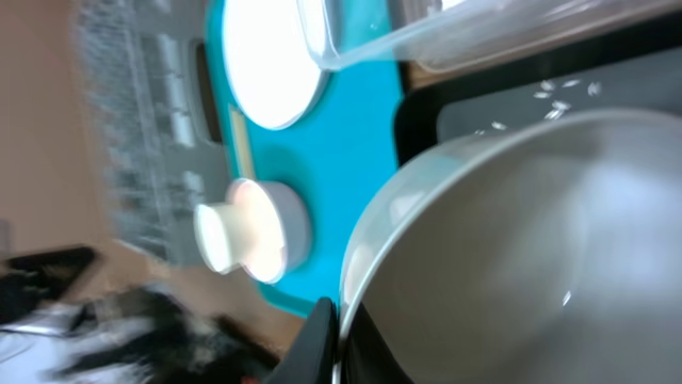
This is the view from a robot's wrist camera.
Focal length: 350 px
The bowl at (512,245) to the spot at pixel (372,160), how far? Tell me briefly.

approx 18.6 cm

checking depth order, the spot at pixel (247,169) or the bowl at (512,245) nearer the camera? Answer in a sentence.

The bowl at (512,245) is closest.

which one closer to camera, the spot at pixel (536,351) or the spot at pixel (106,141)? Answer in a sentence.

That's the spot at pixel (536,351).

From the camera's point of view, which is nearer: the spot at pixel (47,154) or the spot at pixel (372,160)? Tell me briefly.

the spot at pixel (372,160)

